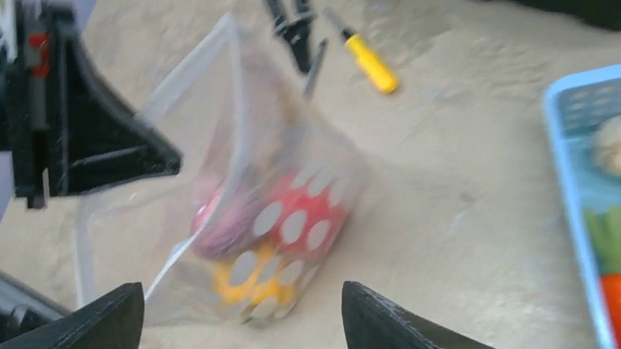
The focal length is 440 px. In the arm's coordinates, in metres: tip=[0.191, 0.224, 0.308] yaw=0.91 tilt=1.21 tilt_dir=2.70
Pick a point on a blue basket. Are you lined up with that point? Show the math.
Blue basket: at (599, 94)
Where the gripper would land if lowered vertically: (410, 344)
Gap right in the picture ≈ 0.169 m
Gap up in the picture ≈ 0.158 m
Picture right, in the arm's axes = (cos(yaw), sin(yaw)) = (cos(0.91), sin(0.91)) = (0.614, 0.790)
Picture up, in the arm's axes = (-sin(yaw), cos(yaw)) = (-0.790, 0.614)
Move = gap right × picture right + gap up × picture up = 0.169 × (0.614, 0.790) + 0.158 × (-0.790, 0.614) = (-0.021, 0.231) m
New position = tip + move = (0.191, 0.224) + (-0.021, 0.231) = (0.170, 0.455) m
Distance to move = √((-0.021)² + 0.231²) = 0.232 m
Lined up (within 0.02 m)? 0.232 ≥ 0.02, so no
